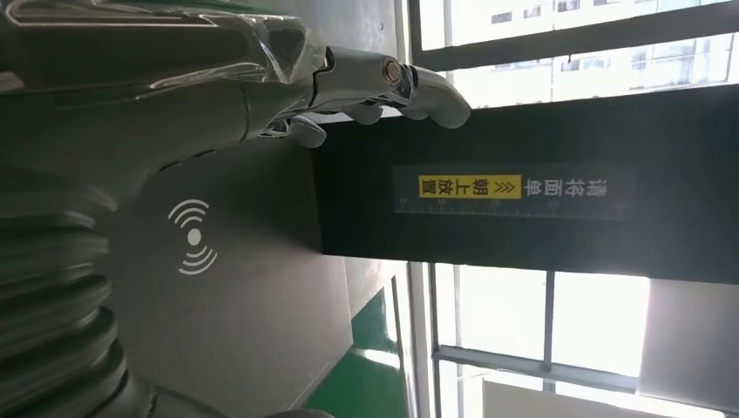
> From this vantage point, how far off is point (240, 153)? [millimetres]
Roughly 339 millimetres.
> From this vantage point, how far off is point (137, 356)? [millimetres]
Roughly 243 millimetres.
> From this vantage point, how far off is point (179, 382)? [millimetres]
Roughly 276 millimetres.
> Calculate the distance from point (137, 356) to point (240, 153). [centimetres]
18.0 centimetres
